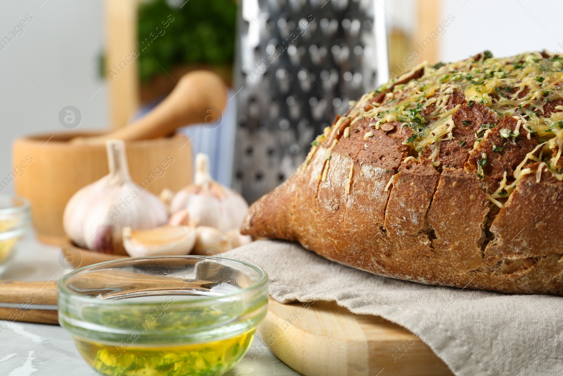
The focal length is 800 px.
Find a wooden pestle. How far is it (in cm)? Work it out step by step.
Pixel: (176, 110)
Endpoints: (71, 141), (225, 86)
Span in pixels = sqrt((225 - 71)^2 + (141 - 86)^2) = 164 px
True span ≈ 10.5 cm
Distance = focal length * true span / span in pixels = 800 * 10.5 / 164 = 51.2 cm
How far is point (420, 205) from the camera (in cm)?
33.3
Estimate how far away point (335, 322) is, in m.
0.325
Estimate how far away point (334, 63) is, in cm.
49.5
